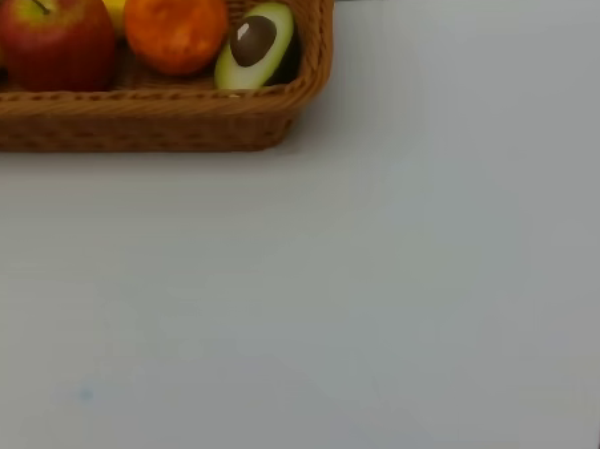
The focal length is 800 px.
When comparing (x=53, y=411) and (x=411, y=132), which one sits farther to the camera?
(x=411, y=132)

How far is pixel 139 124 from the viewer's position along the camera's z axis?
51.2 centimetres

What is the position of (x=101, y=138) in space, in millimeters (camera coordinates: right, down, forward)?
(-132, -57, 530)

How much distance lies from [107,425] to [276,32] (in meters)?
0.280

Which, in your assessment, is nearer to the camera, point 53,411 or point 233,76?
point 53,411

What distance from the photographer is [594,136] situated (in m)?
0.545

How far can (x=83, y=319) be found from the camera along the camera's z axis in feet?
1.508

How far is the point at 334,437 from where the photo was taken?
0.405 m

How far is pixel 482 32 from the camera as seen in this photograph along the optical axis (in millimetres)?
628

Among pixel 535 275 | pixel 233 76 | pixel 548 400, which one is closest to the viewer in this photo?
pixel 548 400

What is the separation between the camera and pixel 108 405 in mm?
421

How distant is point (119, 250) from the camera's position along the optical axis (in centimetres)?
49.5

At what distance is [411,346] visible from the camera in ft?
1.441

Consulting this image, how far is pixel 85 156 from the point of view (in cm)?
55.4

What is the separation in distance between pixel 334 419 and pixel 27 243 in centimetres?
22.8

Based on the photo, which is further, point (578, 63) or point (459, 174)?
point (578, 63)

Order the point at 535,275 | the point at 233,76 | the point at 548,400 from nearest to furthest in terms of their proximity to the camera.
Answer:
1. the point at 548,400
2. the point at 535,275
3. the point at 233,76

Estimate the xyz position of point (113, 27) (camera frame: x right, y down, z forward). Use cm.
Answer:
(-13.2, -14.0, 56.4)

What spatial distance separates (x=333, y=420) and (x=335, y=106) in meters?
0.250

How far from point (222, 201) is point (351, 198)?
0.084m

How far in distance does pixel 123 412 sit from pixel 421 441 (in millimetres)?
154

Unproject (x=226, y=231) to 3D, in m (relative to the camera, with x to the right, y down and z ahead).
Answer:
(-0.046, 0.005, 0.501)

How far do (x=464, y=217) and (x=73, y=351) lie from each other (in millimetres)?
247
